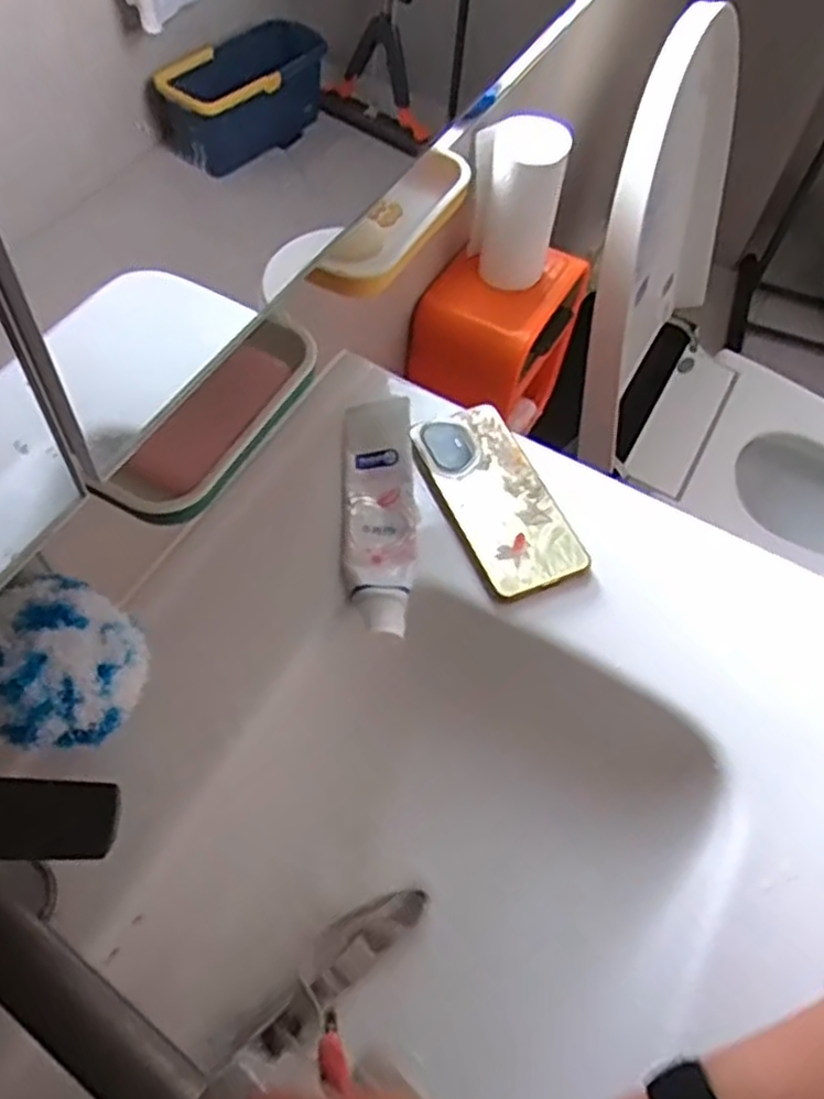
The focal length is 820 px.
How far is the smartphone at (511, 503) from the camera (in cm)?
60.4
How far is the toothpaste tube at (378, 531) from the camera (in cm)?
58.3
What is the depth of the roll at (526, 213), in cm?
75.1
